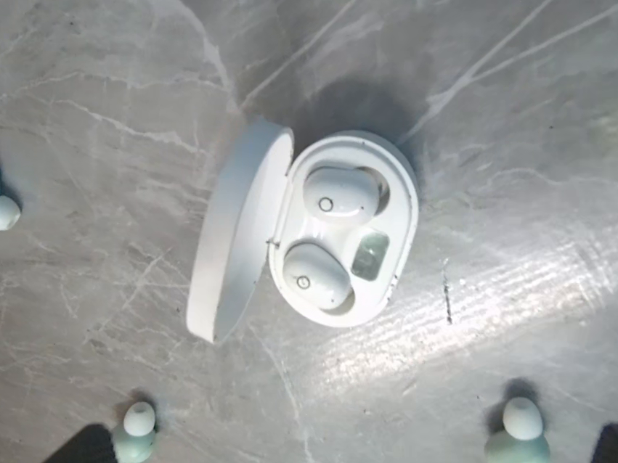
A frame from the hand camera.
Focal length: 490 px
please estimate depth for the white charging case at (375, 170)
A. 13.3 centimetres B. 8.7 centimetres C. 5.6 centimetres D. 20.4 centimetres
A
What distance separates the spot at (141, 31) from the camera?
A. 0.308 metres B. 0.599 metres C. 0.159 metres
C
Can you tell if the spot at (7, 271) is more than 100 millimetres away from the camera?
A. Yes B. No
A
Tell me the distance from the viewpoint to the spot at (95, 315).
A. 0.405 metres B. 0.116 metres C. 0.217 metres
C
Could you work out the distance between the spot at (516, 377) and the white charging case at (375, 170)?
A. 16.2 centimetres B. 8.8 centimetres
B
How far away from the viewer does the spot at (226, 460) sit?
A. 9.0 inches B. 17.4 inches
A
